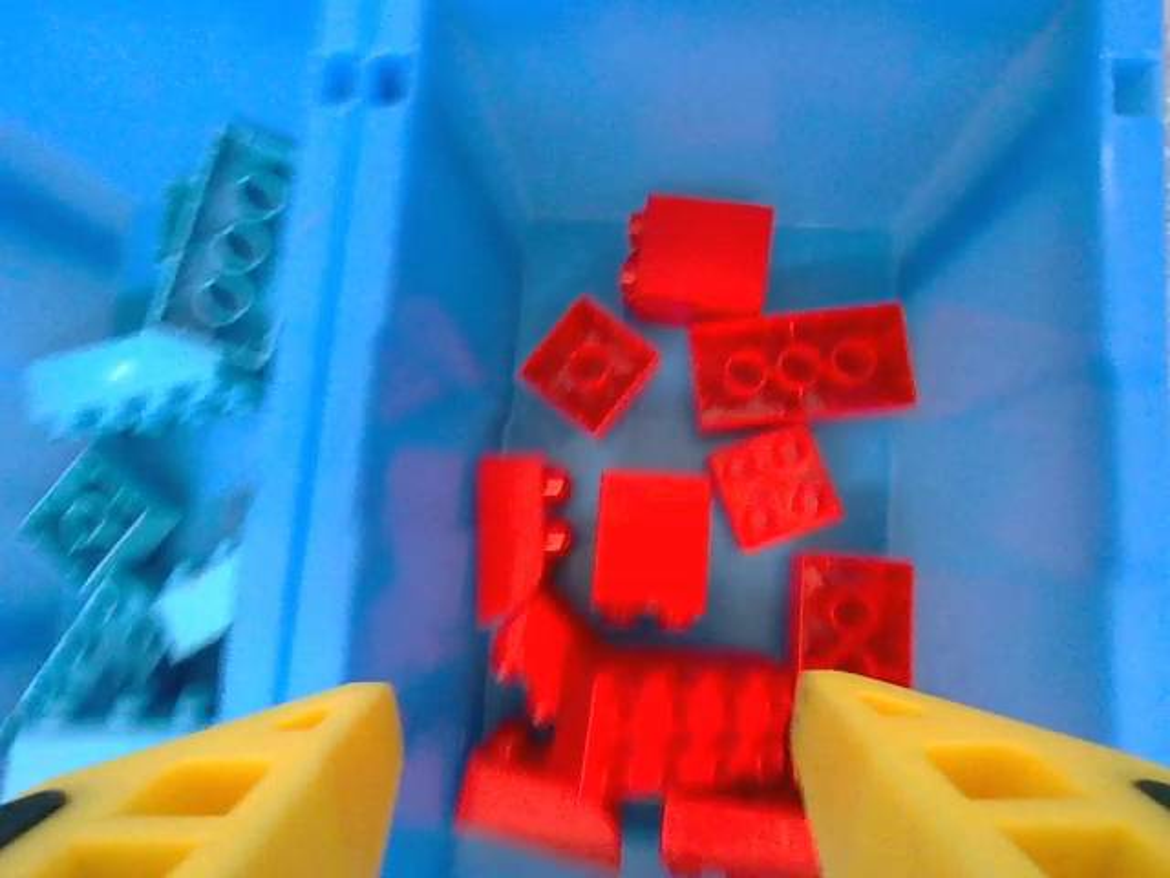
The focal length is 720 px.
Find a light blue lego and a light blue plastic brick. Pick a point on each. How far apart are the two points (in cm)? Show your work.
Light blue lego: pixel (222, 236), depth: about 20.7 cm
Light blue plastic brick: pixel (148, 379), depth: about 22.2 cm
Difference across the image: about 5.1 cm
Depth difference = 22.2 - 20.7 = 1.5 cm
Straight-line distance = sqrt(difference across the image^2 + depth difference^2) = sqrt(5.1^2 + 1.5^2) = 5.3 cm
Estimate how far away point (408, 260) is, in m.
0.147
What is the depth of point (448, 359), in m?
0.176
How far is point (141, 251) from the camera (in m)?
0.260
